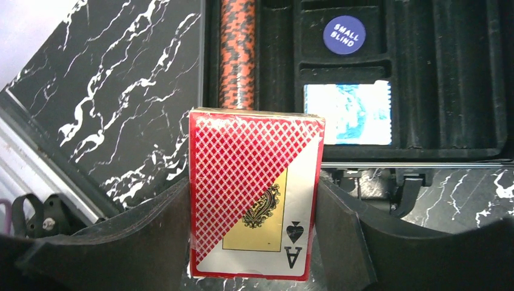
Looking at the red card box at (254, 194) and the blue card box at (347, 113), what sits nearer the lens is the red card box.
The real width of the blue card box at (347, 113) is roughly 8.9 centimeters.
